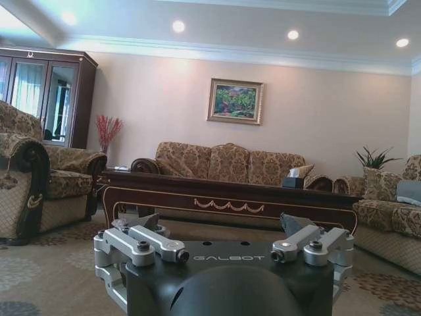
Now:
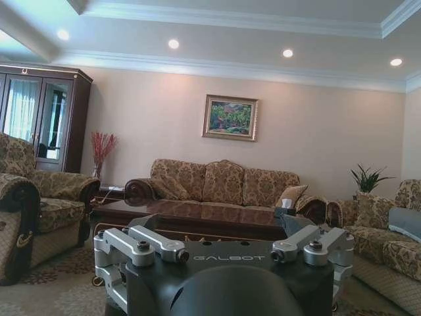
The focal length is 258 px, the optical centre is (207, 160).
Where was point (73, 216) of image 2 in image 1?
[81, 186]
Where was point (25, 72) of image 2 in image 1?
[31, 55]
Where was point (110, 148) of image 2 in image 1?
[115, 132]
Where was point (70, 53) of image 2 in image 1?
[75, 38]
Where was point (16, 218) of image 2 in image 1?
[26, 179]
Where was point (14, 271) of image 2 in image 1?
[25, 232]
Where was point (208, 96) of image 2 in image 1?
[213, 80]
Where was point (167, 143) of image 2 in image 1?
[172, 127]
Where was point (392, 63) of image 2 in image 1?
[398, 44]
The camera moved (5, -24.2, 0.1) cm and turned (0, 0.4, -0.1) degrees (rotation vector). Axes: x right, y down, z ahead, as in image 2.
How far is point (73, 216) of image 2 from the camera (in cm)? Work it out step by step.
In image 1: (81, 186)
Lens distortion: small
Without the rotation = (81, 186) rotated by (0, -0.4, 0.1) degrees = (79, 186)
Parallax in y = 186 - 216 = -30 px
Pixels from centre = 186 - 160 = 26 px
Depth = (focal length * move down - pixels from centre * move ahead) / parallax = (258 * (-24.2) - 26 * 0.1) / (-30) = (-6243.6 - 2.6) / (-30) = -6246.2 / (-30) = 208.2 cm
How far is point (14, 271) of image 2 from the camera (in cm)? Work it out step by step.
In image 1: (25, 232)
Lens distortion: small
Without the rotation = (25, 232) rotated by (0, -0.4, 0.1) degrees = (22, 232)
Parallax in y = 232 - 271 = -39 px
Pixels from centre = 232 - 160 = 72 px
Depth = (focal length * move down - pixels from centre * move ahead) / parallax = (258 * (-24.2) - 72 * 0.1) / (-39) = (-6243.6 - 7.2) / (-39) = -6250.8 / (-39) = 160.3 cm
